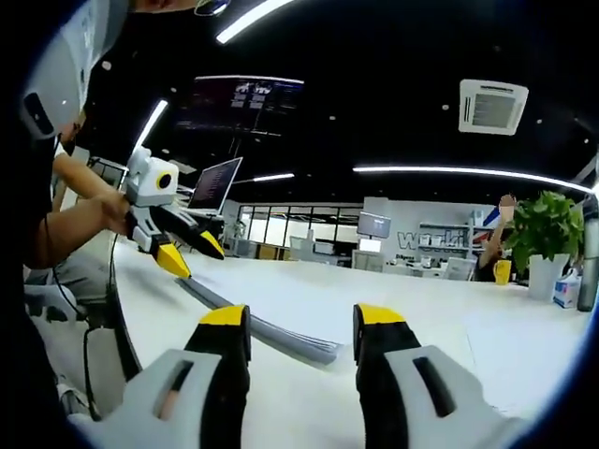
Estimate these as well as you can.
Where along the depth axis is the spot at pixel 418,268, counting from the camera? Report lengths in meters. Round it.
~2.38m
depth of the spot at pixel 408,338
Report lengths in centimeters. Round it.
~6cm
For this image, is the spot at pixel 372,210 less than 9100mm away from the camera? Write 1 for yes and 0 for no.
1
